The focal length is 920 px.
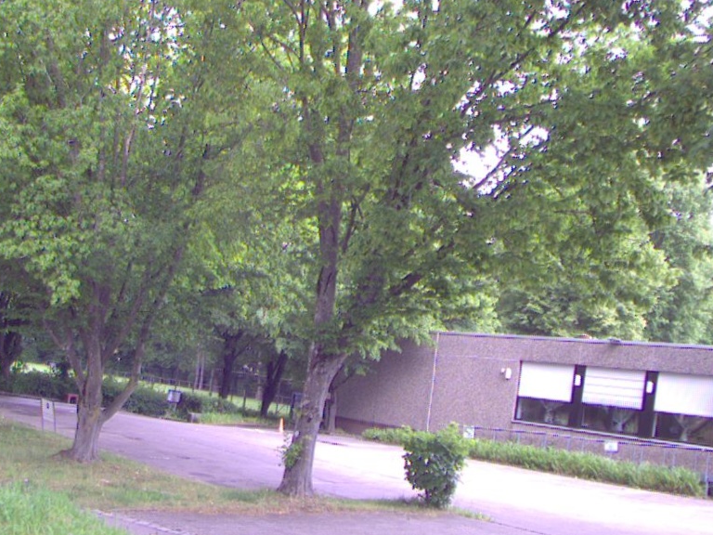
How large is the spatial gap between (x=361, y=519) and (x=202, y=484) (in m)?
3.10

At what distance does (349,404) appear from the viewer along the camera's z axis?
4015 centimetres

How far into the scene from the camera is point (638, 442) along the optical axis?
30602 millimetres

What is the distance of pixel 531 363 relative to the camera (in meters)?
34.2

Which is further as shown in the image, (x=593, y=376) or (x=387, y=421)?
(x=387, y=421)

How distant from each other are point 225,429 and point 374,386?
9382 millimetres

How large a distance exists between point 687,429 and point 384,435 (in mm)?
10750

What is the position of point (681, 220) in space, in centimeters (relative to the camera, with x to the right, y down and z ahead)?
(384, -49, 1171)

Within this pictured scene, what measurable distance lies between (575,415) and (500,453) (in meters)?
2.99

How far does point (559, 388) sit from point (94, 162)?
23.7m

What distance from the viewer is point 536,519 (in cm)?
1820

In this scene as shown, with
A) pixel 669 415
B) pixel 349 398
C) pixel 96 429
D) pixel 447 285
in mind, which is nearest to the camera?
pixel 447 285

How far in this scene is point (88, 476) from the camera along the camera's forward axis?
14.1 m

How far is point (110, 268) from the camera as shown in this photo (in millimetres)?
16299

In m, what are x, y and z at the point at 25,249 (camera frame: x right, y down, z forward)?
(-4.70, -0.27, 12.65)

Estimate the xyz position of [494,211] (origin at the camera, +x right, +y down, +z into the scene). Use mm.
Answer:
(1644, -625, 11652)

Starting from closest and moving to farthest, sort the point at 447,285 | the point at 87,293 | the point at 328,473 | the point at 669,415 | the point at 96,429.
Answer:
the point at 447,285 < the point at 87,293 < the point at 96,429 < the point at 328,473 < the point at 669,415

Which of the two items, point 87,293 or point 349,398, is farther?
point 349,398

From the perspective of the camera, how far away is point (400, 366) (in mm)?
38423

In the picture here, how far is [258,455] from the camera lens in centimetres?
2371

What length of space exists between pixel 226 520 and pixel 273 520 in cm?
100

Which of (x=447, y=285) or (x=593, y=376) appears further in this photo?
(x=593, y=376)

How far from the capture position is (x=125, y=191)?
16.7m
